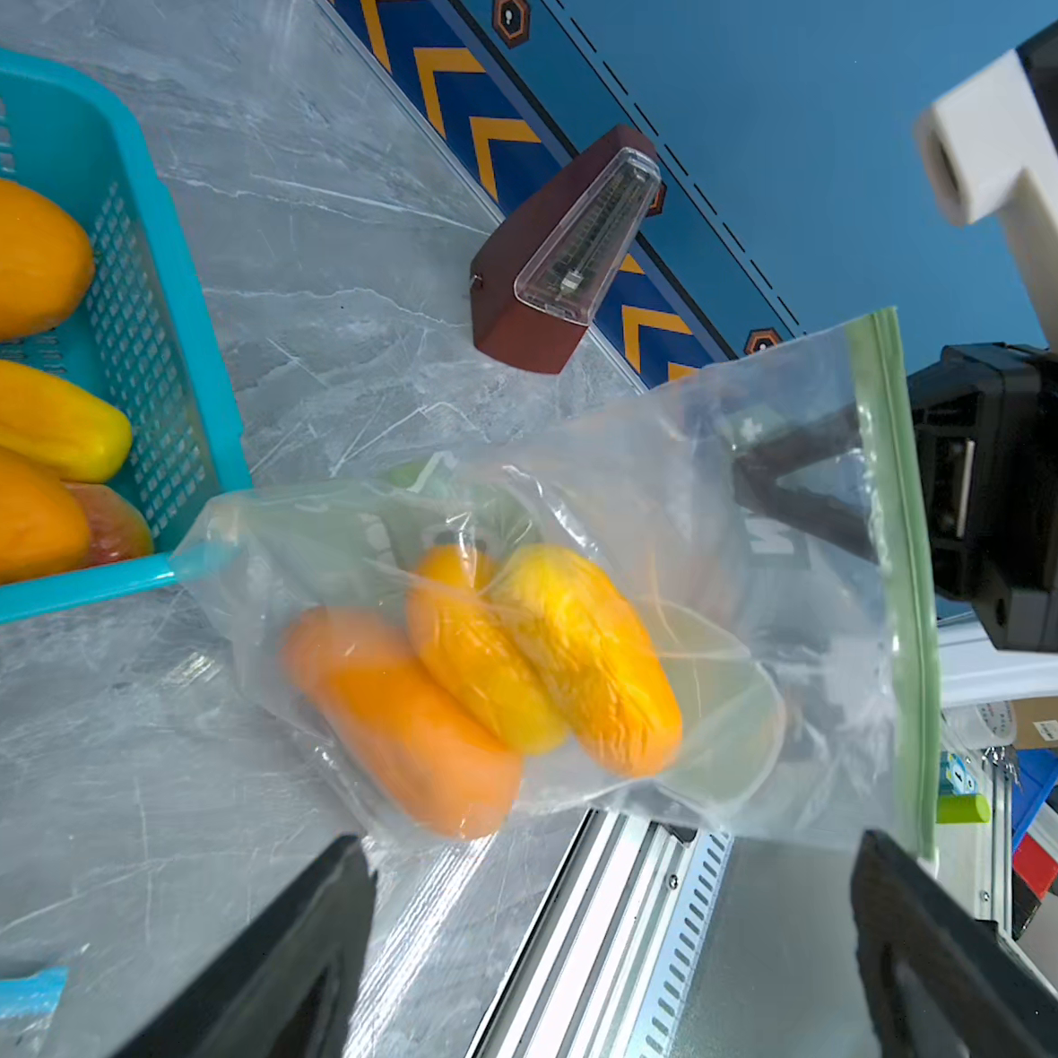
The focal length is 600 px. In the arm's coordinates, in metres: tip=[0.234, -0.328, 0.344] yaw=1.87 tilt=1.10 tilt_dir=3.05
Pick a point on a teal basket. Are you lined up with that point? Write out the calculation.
Teal basket: pixel (92, 169)
Where the gripper would land, going straight down: (256, 875)
Gap right in the image ~ -0.173 m
Gap up in the image ~ 0.315 m
Image right, in the arm's axes = (cos(yaw), sin(yaw)) = (cos(1.87), sin(1.87)) = (-0.295, 0.956)
Image up, in the arm's axes = (-sin(yaw), cos(yaw)) = (-0.956, -0.295)
Move = gap right * image right + gap up * image up = -0.173 * (-0.295, 0.956) + 0.315 * (-0.956, -0.295) = (-0.250, -0.258) m
Target = tip + move = (0.234, -0.328) + (-0.250, -0.258) = (-0.016, -0.586) m
Length of the move = sqrt((-0.250)**2 + (-0.258)**2) = 0.359 m
Lined up (within 0.02 m)? 0.359 >= 0.02, so no
